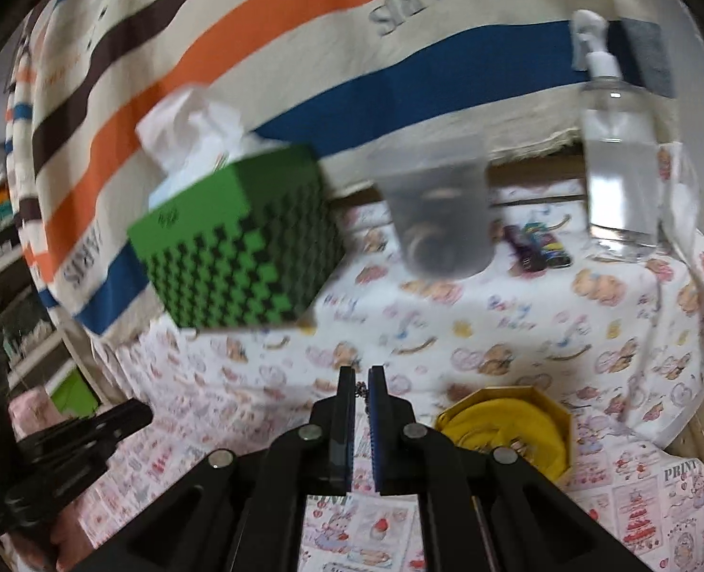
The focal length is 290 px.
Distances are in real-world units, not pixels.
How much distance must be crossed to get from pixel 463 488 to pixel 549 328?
17.0 centimetres

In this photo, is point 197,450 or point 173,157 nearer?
point 173,157

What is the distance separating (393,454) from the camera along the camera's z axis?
7.3 cm

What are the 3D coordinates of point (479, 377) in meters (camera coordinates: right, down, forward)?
(0.110, 0.079, 0.226)

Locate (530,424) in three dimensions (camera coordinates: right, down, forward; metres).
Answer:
(0.145, 0.111, 0.185)

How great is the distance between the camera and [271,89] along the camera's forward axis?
23.7 cm

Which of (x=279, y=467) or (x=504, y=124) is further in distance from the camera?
(x=504, y=124)

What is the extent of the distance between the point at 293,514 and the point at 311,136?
0.975ft

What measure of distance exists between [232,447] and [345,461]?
291mm

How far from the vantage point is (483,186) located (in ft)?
0.621

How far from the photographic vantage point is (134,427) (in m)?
0.141

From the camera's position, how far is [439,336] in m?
0.219

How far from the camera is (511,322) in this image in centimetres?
18.5

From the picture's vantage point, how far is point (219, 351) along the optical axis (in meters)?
0.311

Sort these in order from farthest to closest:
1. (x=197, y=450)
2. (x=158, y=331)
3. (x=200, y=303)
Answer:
(x=158, y=331) → (x=197, y=450) → (x=200, y=303)

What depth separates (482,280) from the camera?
198mm

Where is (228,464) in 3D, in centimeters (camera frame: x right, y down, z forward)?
(-3.4, 4.8, 6.3)

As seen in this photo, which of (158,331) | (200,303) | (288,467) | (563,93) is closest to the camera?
(288,467)

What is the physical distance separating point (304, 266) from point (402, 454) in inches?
7.51

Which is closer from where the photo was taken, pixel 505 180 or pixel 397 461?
pixel 397 461

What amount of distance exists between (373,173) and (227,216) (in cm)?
11.0

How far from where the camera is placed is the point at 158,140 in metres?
0.240

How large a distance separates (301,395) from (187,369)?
7.68 inches
